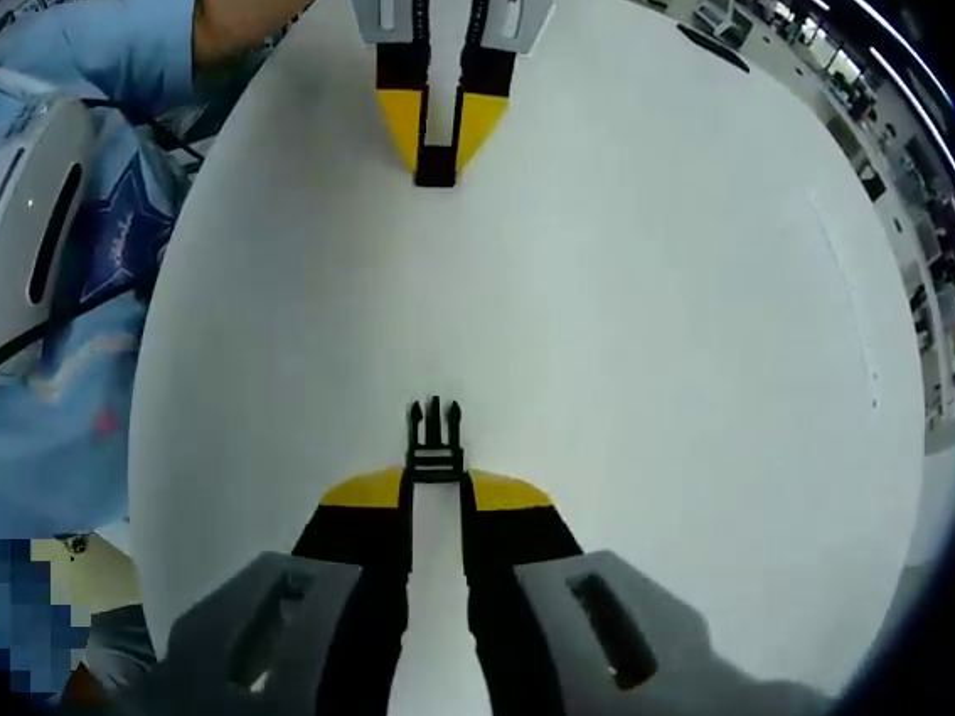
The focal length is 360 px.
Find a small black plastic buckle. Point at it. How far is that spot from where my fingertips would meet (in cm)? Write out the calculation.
Where the fingertips would meet: pixel (468, 465), depth ≈ 12.8 cm
Small black plastic buckle: pixel (433, 460), depth ≈ 13.1 cm
Ahead = object depth − fingertip depth = 13.1 − 12.8 = 0.3 cm
Right of the fingertips ≈ -1.3 cm
Down from the fingertips ≈ -0.1 cm
Distance = √(ahead² + right² + down²) = √(0.3² + (-1.3)² + (-0.1)²) = 1.3 cm
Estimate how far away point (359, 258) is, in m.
0.16
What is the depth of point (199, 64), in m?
0.18
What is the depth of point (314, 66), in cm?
22.1
